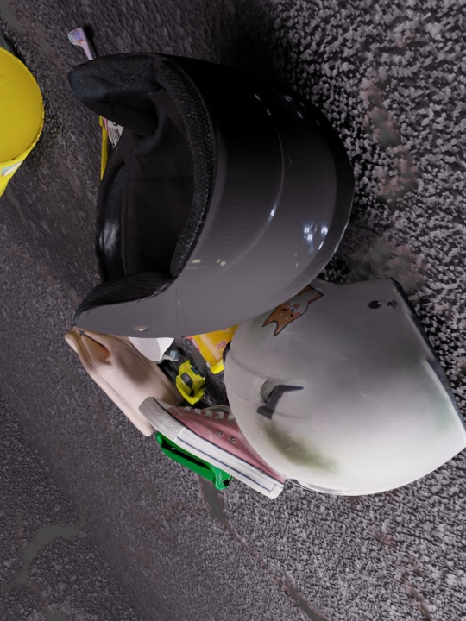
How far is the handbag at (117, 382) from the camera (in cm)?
135.1
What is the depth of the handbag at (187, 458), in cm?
127.5
